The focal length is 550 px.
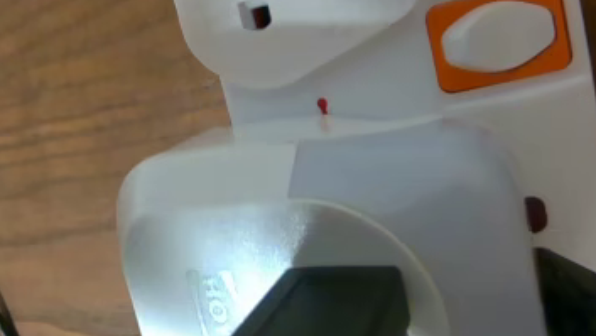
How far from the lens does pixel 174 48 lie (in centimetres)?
14.2

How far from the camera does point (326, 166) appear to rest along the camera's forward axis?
0.080 metres

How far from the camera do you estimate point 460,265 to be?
0.074m

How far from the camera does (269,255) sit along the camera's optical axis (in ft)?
0.264

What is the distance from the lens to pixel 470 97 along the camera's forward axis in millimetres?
98

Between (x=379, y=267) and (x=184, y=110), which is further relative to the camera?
(x=184, y=110)

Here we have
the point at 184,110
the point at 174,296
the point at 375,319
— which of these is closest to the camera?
the point at 375,319

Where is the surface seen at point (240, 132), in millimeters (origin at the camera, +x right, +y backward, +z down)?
(-11, -107, -7)

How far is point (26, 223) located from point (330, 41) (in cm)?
13.9

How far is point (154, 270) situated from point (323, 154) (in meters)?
0.035

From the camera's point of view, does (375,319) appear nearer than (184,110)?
Yes

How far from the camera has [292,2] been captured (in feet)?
0.324

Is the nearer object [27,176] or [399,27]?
[399,27]

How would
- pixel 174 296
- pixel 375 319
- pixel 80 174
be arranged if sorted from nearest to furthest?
pixel 375 319 → pixel 174 296 → pixel 80 174

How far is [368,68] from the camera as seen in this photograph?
0.328 feet

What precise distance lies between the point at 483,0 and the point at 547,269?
0.044 m

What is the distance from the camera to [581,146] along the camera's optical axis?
0.326 feet

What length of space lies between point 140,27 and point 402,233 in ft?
0.331

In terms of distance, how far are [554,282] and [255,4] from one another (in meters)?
0.068

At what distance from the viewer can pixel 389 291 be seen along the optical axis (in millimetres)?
69

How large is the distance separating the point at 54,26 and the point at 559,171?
0.443 feet

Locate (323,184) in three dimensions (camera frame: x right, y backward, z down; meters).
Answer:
(0.003, -0.078, 0.002)

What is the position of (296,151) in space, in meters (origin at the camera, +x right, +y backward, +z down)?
(0.000, -0.083, -0.003)
